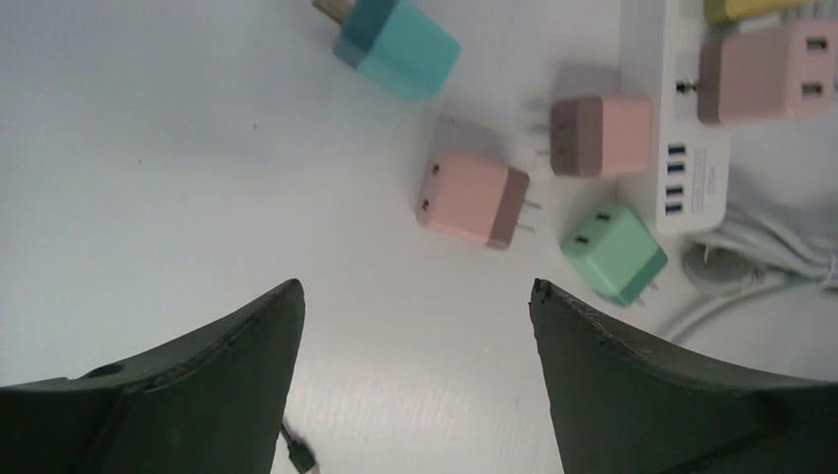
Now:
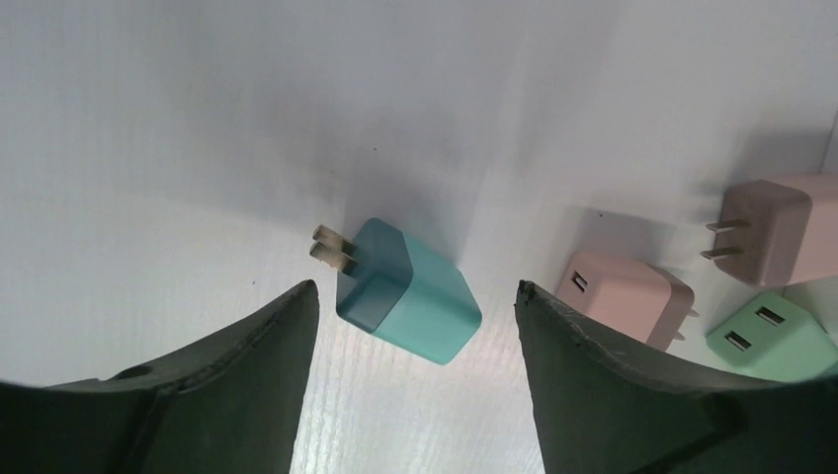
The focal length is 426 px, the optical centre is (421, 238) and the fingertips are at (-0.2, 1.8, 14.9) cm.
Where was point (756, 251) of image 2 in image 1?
[574, 147]
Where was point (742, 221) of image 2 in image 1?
[561, 126]
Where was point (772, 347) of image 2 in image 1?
[601, 238]
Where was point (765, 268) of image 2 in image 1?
[580, 158]
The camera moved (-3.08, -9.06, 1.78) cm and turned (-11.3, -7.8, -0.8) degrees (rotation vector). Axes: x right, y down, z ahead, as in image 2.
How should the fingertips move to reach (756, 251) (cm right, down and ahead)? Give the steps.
Same point in image 1: (574, 147)
Lens distortion: small
Without the rotation = (574, 147) rotated by (11.3, 7.8, 0.8) degrees = (659, 48)
Parallax in y = 48 - 251 = -203 px
Pixels from centre = 48 - 238 = -190 px
Depth = (focal length × move down - pixels from centre × move ahead) / parallax = (426 × (-9.06) - (-190) × 1.78) / (-203) = (-3859.56 - (-338.2)) / (-203) = -3521.36 / (-203) = 17.3 cm
Right of the camera ≈ 13.8 cm
Down from the camera ≈ 0.5 cm
From the fingertips = (right, down, depth) - fingertips = (13.8, 0.5, 17.3) - (-0.2, 1.8, 14.9) = (14.0, -1.3, 2.4) cm
Between the fingers? no
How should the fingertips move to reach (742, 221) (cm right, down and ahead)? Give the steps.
Same point in image 1: (561, 126)
Lens distortion: small
Without the rotation = (561, 126) rotated by (11.3, 7.8, 0.8) degrees = (646, 22)
Parallax in y = 22 - 221 = -199 px
Pixels from centre = 22 - 238 = -216 px
Depth = (focal length × move down - pixels from centre × move ahead) / parallax = (426 × (-9.06) - (-216) × 1.78) / (-199) = (-3859.56 - (-384.48)) / (-199) = -3475.08 / (-199) = 17.5 cm
Right of the camera ≈ 13.4 cm
Down from the camera ≈ -0.7 cm
From the fingertips = (right, down, depth) - fingertips = (13.4, -0.7, 17.5) - (-0.2, 1.8, 14.9) = (13.6, -2.5, 2.6) cm
Between the fingers? no
